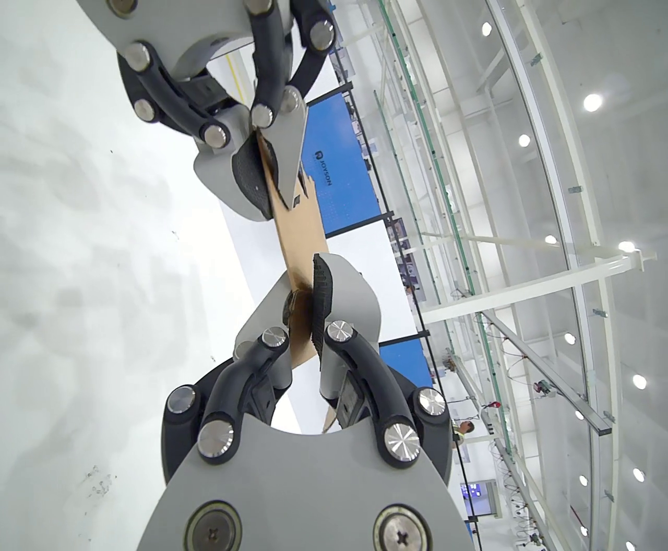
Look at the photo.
**Question:** how far the spot at pixel 193,409 from the spot at pixel 440,68
[A] 5.86 m
[B] 10.67 m
[C] 3.22 m
**Answer:** A

**Question:** the depth at the spot at pixel 193,409?
[A] 0.07 m
[B] 0.14 m
**Answer:** A

**Question:** Say the depth of the spot at pixel 136,19.
[A] 0.13 m
[B] 0.07 m
[C] 0.04 m
**Answer:** B

**Question:** Check which of the spot at pixel 111,179 and the spot at pixel 440,68 is farther from the camera.
[A] the spot at pixel 440,68
[B] the spot at pixel 111,179
**Answer:** A

**Question:** I'm trying to figure out if the spot at pixel 477,357 or the spot at pixel 169,351 is closer to the camera. Which?
[A] the spot at pixel 169,351
[B] the spot at pixel 477,357
**Answer:** A

**Question:** Estimate the distance from the camera to the spot at pixel 512,60.
[A] 3.03 m
[B] 2.11 m
**Answer:** A

